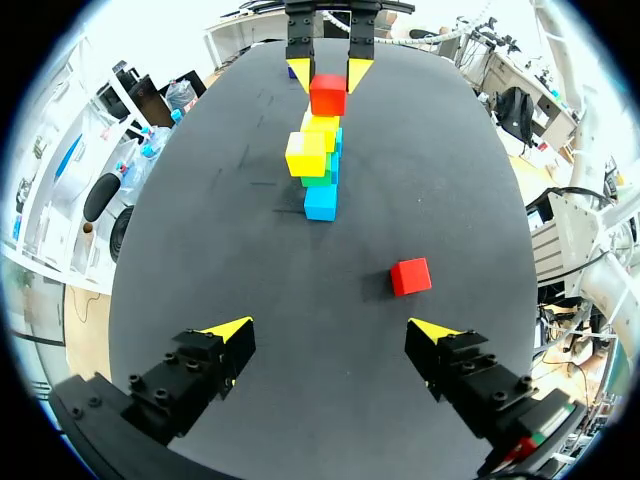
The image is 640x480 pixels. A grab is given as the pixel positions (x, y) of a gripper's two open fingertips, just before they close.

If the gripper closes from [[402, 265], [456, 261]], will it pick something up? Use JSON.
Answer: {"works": false, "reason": "finger_hits_object"}

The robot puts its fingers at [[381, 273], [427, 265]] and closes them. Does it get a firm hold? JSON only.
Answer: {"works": true}

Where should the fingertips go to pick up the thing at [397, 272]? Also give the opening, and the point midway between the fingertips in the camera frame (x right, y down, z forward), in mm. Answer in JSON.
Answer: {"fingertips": [[379, 287], [434, 279]], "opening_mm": 63, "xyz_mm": [81, 40, 204]}

